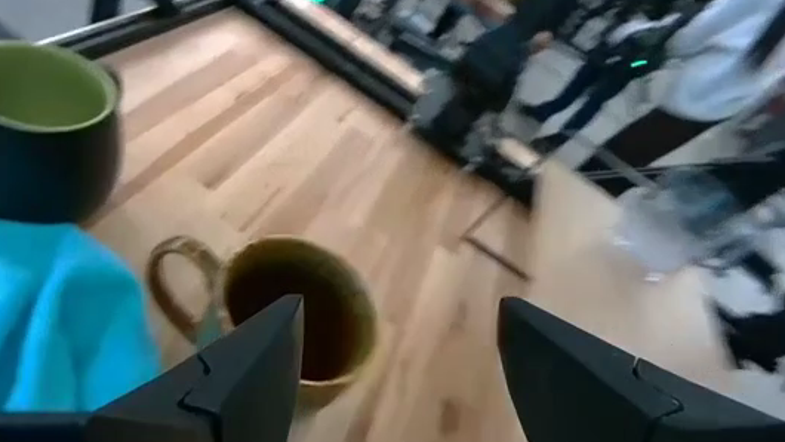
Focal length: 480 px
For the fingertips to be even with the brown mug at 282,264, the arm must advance 19.3 centimeters.
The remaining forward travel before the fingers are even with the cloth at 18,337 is 14.4 centimeters.
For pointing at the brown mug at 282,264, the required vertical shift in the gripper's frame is down.
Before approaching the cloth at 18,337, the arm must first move 21.4 centimeters left and 9.4 centimeters down.
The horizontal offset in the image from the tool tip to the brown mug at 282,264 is 6.6 centimeters left.
